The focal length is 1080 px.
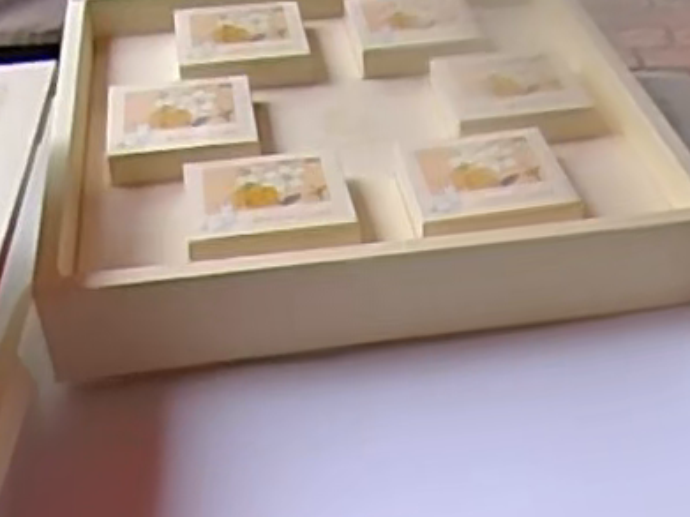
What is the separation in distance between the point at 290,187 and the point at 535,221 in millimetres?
132

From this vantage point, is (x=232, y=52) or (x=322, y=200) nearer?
(x=322, y=200)

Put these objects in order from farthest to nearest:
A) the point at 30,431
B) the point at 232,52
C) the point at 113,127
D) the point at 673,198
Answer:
the point at 232,52 → the point at 113,127 → the point at 673,198 → the point at 30,431

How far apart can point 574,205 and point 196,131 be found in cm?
22.6

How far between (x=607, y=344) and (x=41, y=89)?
0.32 meters

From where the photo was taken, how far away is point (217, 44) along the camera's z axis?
2.411 ft

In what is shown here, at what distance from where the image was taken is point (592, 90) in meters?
0.68

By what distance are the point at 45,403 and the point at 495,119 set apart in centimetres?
30.3

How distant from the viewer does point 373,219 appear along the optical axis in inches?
23.63

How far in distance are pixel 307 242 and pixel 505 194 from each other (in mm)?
111

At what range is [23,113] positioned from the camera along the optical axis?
0.55 meters

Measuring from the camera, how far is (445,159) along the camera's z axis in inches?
23.64

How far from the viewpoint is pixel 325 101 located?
2.368 feet

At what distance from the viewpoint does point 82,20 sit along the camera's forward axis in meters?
0.78

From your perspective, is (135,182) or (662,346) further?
(135,182)

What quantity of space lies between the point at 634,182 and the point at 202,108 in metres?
0.26

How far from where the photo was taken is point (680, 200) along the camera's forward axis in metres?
0.59

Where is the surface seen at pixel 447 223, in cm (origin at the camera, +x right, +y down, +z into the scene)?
(5.3, -1.8, 56.4)

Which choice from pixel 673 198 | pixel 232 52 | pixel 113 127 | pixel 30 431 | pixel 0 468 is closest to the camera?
pixel 0 468

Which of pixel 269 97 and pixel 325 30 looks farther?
pixel 325 30

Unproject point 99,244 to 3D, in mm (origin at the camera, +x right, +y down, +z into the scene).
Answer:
(-131, -7, 595)

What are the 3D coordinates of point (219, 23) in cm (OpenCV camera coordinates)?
(-8.4, -15.8, 74.9)

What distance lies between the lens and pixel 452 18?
0.78 m
